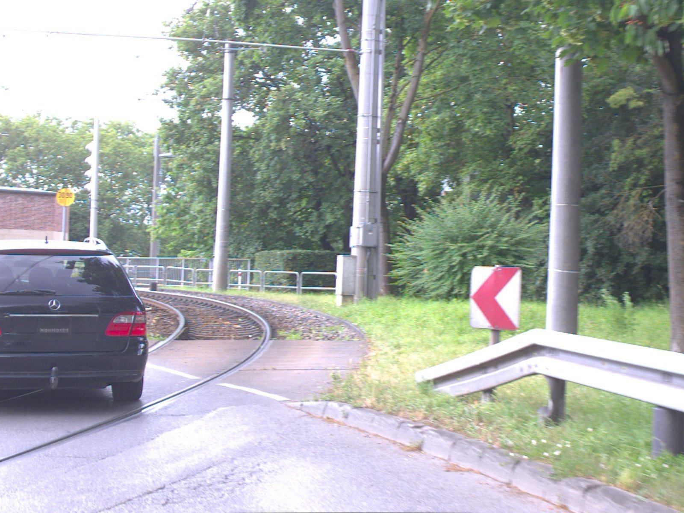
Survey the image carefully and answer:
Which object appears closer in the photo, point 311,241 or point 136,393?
point 136,393

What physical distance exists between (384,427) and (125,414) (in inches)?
98.1

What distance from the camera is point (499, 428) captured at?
10.2 meters

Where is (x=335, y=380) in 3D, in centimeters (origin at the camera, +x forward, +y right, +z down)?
(1522, -7, 128)

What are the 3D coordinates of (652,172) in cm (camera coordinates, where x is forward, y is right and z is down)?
(3655, 774, -207)

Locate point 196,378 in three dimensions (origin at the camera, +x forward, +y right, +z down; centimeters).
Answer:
(1562, -155, 129)

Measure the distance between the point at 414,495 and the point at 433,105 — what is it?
3623 cm

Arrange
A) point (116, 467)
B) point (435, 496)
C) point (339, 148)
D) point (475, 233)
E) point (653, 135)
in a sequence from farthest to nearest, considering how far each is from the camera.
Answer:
1. point (339, 148)
2. point (653, 135)
3. point (475, 233)
4. point (116, 467)
5. point (435, 496)

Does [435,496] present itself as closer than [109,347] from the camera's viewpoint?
Yes

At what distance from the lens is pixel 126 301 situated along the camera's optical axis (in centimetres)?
1193

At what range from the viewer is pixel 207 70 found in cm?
5264

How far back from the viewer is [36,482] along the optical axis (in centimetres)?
893

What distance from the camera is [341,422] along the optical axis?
11738 millimetres

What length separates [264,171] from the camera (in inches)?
2035

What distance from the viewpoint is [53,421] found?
463 inches

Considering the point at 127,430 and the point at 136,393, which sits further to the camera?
the point at 136,393

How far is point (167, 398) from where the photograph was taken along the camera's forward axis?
533 inches

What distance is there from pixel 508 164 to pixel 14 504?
33134 mm

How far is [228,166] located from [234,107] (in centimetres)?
249

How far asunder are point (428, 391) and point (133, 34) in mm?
24064

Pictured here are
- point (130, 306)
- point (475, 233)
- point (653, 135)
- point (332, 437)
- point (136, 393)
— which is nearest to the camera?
point (332, 437)

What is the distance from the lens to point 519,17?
16.4 m

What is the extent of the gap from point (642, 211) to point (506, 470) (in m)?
28.3
